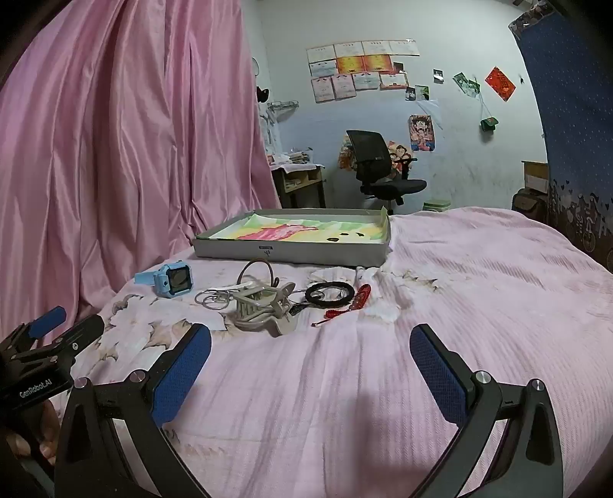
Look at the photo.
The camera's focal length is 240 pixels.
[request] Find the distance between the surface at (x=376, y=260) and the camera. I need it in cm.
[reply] About 32.0 centimeters
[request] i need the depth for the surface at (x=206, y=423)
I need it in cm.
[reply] About 10.3 centimeters
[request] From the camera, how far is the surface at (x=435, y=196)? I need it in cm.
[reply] About 200.3 centimeters
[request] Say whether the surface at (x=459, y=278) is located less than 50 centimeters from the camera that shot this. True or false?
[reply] True
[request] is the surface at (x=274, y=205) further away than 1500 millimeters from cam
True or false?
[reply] False
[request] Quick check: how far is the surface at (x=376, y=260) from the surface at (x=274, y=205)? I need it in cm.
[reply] About 94.4 centimeters
